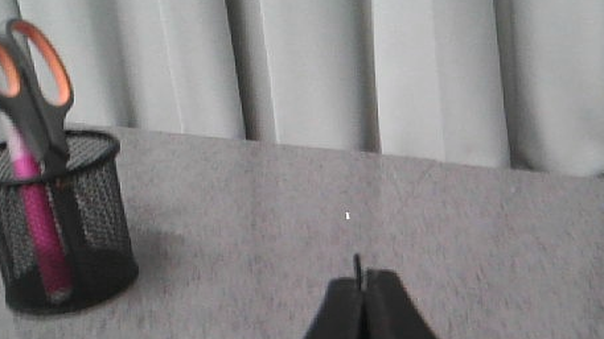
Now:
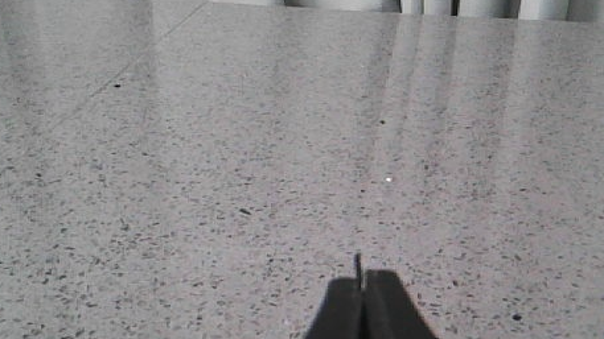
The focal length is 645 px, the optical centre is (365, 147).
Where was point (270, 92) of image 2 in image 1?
[512, 308]
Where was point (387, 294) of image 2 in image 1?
on the gripper
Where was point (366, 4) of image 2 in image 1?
out of view
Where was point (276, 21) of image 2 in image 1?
[507, 193]
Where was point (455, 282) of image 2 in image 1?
out of view
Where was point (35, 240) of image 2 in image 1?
out of view
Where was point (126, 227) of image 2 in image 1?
out of view
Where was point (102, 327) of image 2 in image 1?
out of view
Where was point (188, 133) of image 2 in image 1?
out of view
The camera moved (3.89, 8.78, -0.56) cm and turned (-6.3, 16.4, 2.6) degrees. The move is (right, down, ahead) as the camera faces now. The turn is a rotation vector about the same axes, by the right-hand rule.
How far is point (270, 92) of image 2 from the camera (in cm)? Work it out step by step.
Same point in image 1: (512, 308)
Lens distortion: small
Without the rotation = (512, 308) rotated by (6.3, -16.4, -2.6) degrees = (329, 229)
Shift in y = 229 - 92 = 137 px
Pixels from centre = 229 - 147 = 82 px
Depth = (focal length * move down - pixels from centre * move ahead) / shift = (645 * 8.78 - 82 * (-0.56)) / 137 = (5663.1 - (-45.92)) / 137 = 5709.02 / 137 = 41.7 cm
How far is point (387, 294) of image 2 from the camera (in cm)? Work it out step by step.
Same point in image 1: it moves with the camera, so can't triangulate
Depth ≈ 10.3 cm
